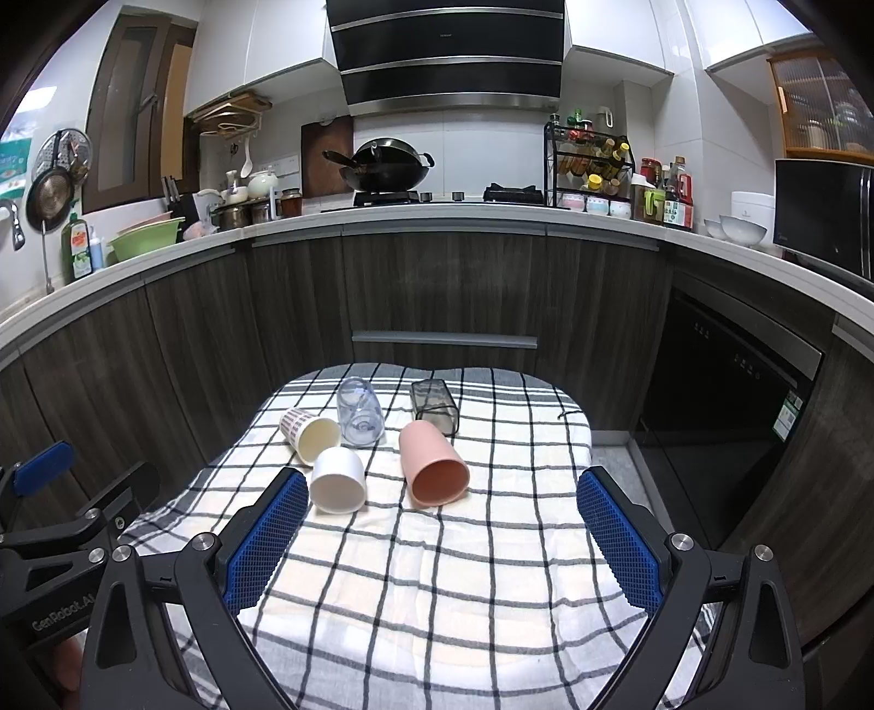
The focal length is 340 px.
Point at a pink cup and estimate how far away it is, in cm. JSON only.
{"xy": [438, 477], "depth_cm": 41.5}
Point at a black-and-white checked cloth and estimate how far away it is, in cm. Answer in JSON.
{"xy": [486, 600], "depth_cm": 27.6}
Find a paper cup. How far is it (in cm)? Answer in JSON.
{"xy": [338, 489], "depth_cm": 36.1}
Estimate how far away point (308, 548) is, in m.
0.325
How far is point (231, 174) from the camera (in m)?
1.133
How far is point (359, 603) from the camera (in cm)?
27.0
